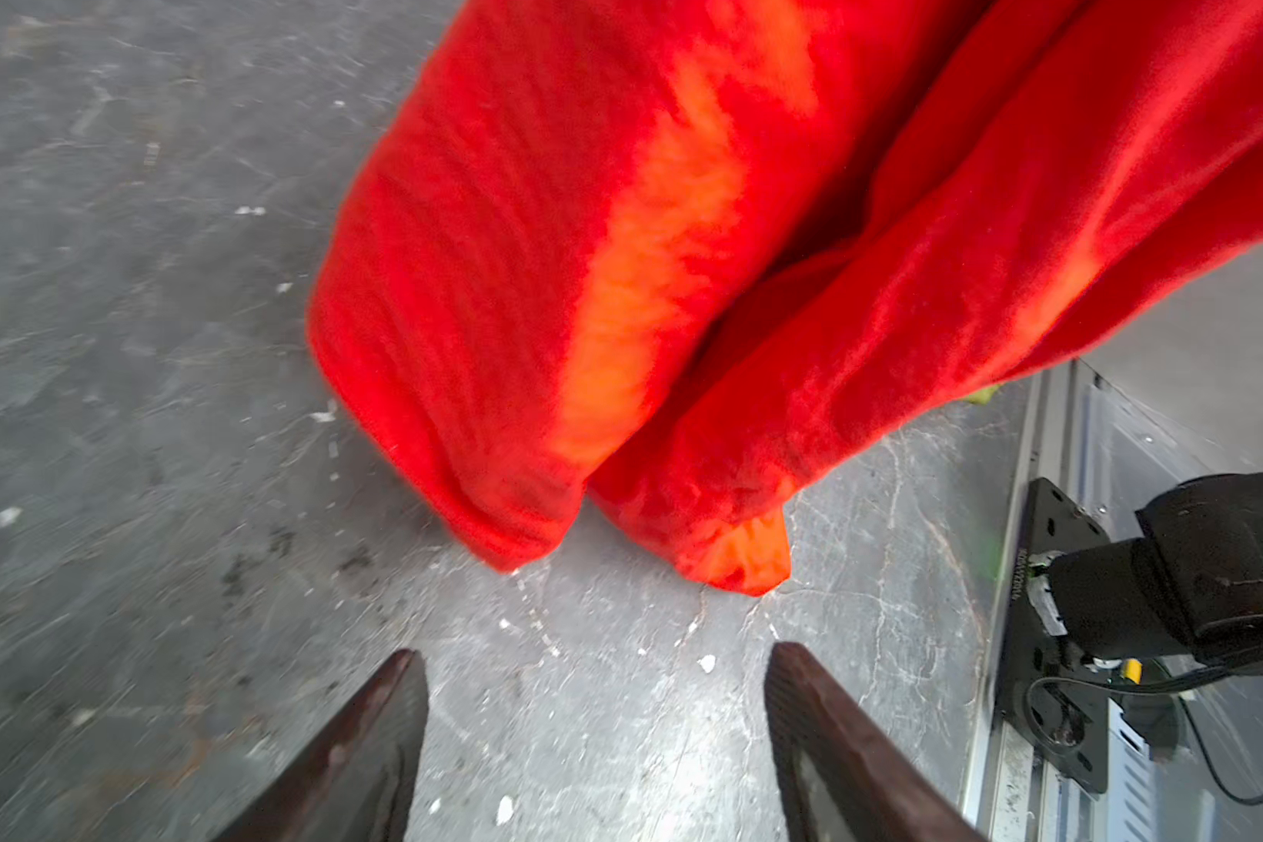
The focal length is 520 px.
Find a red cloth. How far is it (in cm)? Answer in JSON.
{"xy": [746, 199], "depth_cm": 9.8}
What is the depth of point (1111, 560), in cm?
32.1
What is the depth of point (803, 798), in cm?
7.7
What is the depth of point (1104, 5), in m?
0.073
